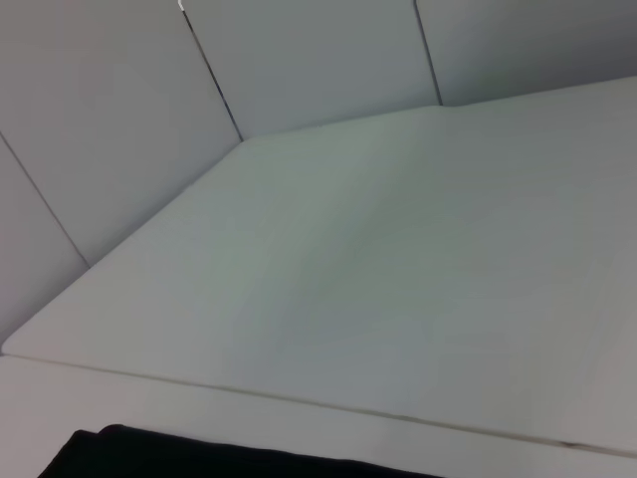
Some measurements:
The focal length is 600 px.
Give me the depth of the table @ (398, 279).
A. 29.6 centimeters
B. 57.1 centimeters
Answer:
B
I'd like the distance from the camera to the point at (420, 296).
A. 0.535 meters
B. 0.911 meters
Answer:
A
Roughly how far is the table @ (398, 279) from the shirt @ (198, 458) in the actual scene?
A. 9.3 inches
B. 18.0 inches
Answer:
A
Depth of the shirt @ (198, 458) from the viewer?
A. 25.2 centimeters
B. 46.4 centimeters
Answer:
B
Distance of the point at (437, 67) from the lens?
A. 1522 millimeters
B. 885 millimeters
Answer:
B
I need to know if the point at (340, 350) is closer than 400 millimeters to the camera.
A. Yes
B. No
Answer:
B
